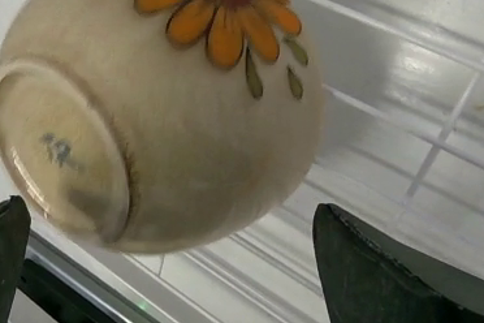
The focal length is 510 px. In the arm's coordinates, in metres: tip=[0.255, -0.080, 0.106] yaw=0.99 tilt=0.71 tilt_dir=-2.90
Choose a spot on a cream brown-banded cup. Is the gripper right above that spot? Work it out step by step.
Cream brown-banded cup: pixel (156, 95)
Where the gripper would land: (170, 212)
Gap right in the image ≈ 0.002 m
Gap up in the image ≈ 0.039 m
Image right, in the arm's axes = (cos(yaw), sin(yaw)) = (cos(0.99), sin(0.99)) = (0.549, 0.836)
Image up, in the arm's axes = (-sin(yaw), cos(yaw)) = (-0.836, 0.549)
Move = gap right × image right + gap up × image up = 0.002 × (0.549, 0.836) + 0.039 × (-0.836, 0.549) = (-0.032, 0.023) m
Goal = tip + move = (0.255, -0.080) + (-0.032, 0.023) = (0.223, -0.057) m
Length of the move = √((-0.032)² + 0.023²) = 0.039 m
Lined up (within 0.02 m)? 0.039 ≥ 0.02, so no
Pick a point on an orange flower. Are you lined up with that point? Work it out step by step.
Orange flower: pixel (228, 4)
Where the gripper would land: (170, 212)
Gap right in the image ≈ 0.005 m
Gap up in the image ≈ 0.057 m
Image right, in the arm's axes = (cos(yaw), sin(yaw)) = (cos(0.99), sin(0.99)) = (0.549, 0.836)
Image up, in the arm's axes = (-sin(yaw), cos(yaw)) = (-0.836, 0.549)
Move = gap right × image right + gap up × image up = 0.005 × (0.549, 0.836) + 0.057 × (-0.836, 0.549) = (-0.045, 0.035) m
Goal = tip + move = (0.255, -0.080) + (-0.045, 0.035) = (0.210, -0.045) m
Length of the move = √((-0.045)² + 0.035²) = 0.057 m
Lined up (within 0.02 m)? 0.057 ≥ 0.02, so no
